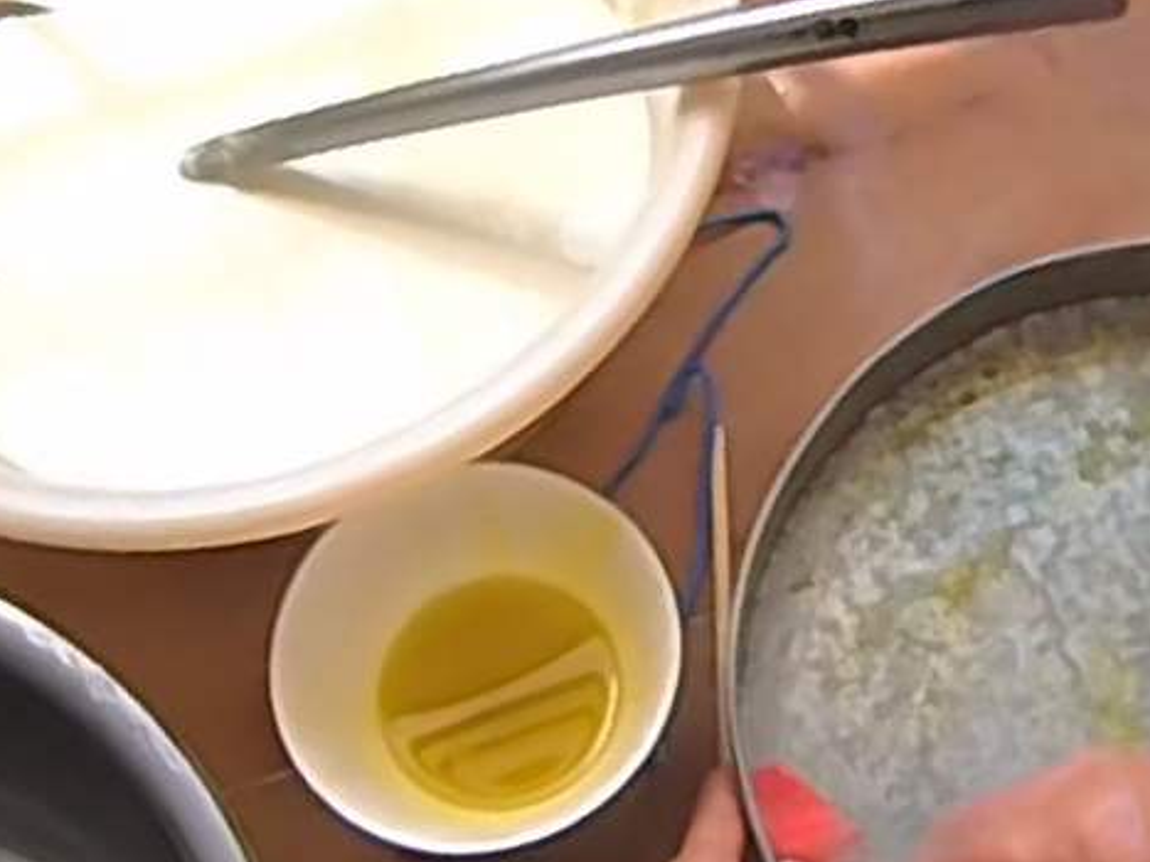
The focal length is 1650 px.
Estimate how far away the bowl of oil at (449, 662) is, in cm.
55.7
